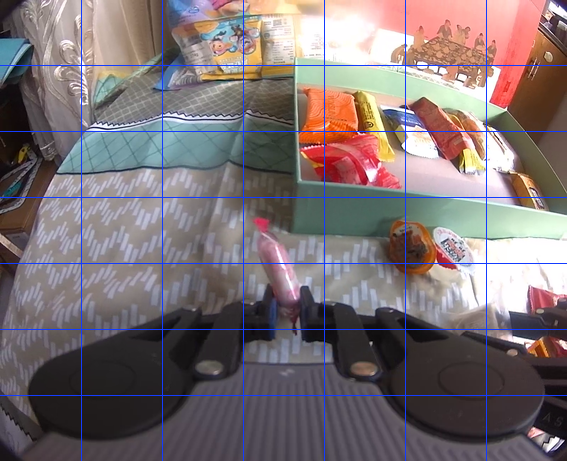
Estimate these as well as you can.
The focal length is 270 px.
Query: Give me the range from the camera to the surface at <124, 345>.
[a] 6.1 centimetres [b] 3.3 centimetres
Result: [a] 6.1 centimetres
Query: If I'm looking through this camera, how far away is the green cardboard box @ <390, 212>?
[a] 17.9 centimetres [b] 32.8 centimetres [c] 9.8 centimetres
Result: [a] 17.9 centimetres
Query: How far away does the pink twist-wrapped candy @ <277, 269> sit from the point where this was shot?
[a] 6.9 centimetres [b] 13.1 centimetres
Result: [b] 13.1 centimetres
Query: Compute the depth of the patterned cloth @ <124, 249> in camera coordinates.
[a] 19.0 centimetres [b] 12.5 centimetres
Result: [a] 19.0 centimetres
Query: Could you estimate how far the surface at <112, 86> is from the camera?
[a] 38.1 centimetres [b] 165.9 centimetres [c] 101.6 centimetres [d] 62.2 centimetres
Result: [a] 38.1 centimetres
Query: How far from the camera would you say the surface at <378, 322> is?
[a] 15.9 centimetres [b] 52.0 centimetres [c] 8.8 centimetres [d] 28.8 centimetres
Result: [c] 8.8 centimetres
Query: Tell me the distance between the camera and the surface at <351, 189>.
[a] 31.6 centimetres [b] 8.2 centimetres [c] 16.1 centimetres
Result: [c] 16.1 centimetres
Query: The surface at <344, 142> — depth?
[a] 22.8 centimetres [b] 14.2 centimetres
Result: [a] 22.8 centimetres
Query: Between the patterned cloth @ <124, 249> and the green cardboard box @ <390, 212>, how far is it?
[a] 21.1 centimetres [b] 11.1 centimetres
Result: [a] 21.1 centimetres
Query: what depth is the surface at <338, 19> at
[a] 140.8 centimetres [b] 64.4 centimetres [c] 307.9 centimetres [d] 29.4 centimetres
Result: [d] 29.4 centimetres
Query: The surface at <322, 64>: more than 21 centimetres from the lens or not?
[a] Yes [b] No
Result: [a] Yes
